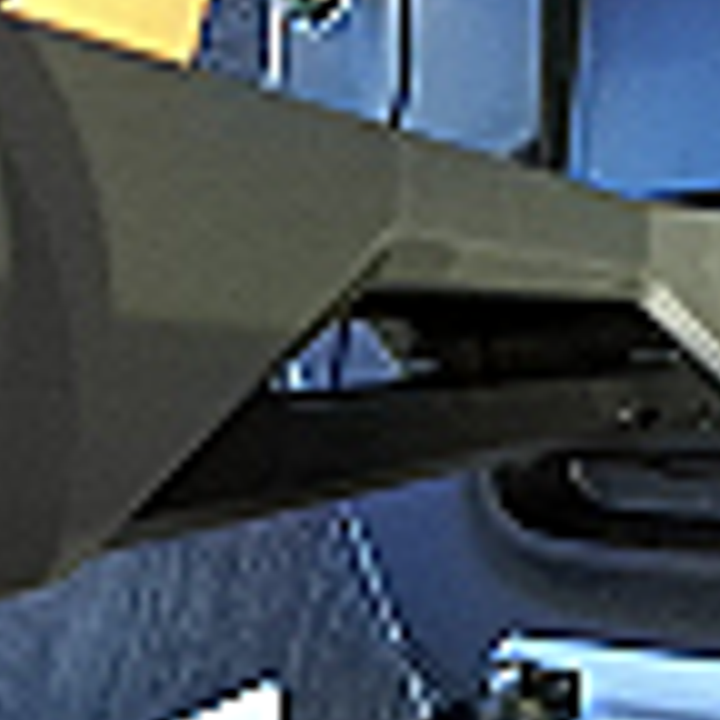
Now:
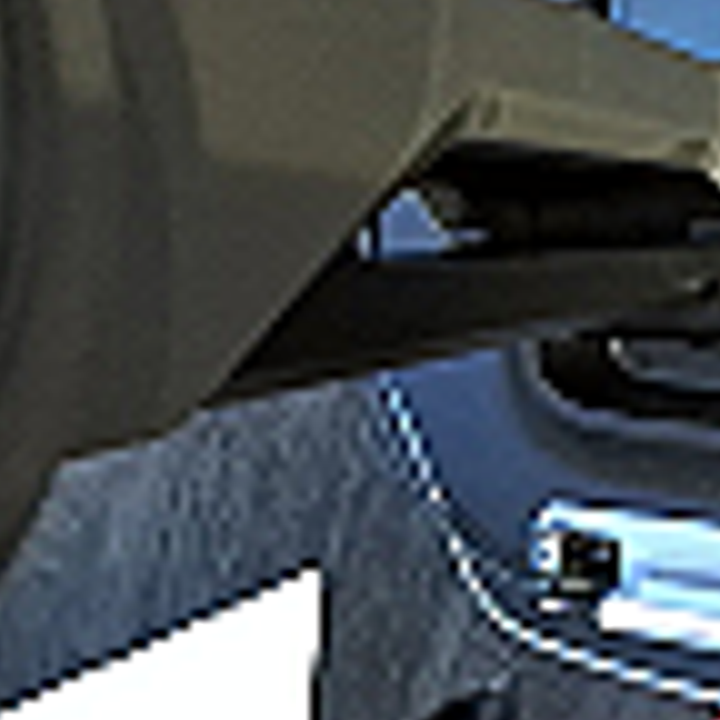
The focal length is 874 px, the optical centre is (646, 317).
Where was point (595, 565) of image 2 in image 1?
[554, 696]
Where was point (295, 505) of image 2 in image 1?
[254, 615]
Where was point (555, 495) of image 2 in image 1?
[514, 625]
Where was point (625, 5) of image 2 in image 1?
[584, 135]
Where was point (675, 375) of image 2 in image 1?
[634, 497]
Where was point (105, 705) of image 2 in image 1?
out of view
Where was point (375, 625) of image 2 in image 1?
out of view
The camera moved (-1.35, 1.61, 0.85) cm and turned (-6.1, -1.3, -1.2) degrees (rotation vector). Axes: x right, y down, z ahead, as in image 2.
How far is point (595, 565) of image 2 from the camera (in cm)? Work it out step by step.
In image 1: (554, 696)
Lens distortion: small
With the camera's turn undone = (554, 696) rotated by (6.1, 1.3, 1.2) degrees = (571, 588)
Disparity in x = 571 - 595 = -24 px
Pixels from centre = 571 - 646 = -75 px
Depth = (focal length * move right - pixels from centre * move ahead) / disparity = (874 * (-1.35) - (-75) * 0.85) / (-24) = (-1179.9 - (-63.75)) / (-24) = -1116.15 / (-24) = 46.5 cm
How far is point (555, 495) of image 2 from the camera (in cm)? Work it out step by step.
In image 1: (514, 625)
Lens distortion: small
With the camera's turn undone = (514, 625) rotated by (6.1, 1.3, 1.2) degrees = (533, 521)
Disparity in y = 521 - 495 = 26 px
Pixels from centre = 521 - 317 = 204 px
Depth = (focal length * move down - pixels from centre * move ahead) / disparity = (874 * 1.61 - 204 * 0.85) / 26 = (1407.14 - 173.4) / 26 = 1233.74 / 26 = 47.5 cm
